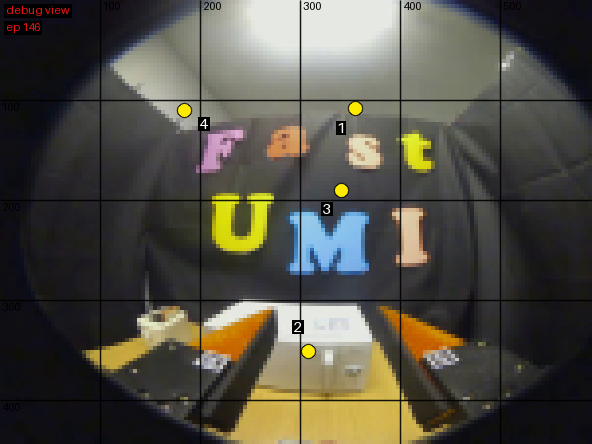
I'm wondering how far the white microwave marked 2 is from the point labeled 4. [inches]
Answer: I'd say 107.5 inches.
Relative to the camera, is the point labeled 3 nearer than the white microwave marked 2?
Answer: No
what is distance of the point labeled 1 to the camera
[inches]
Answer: 87.2 inches from the camera.
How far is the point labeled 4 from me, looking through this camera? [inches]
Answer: Close to 70.0 inches.
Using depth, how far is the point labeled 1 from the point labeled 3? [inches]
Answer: It comes to 84.0 inches.
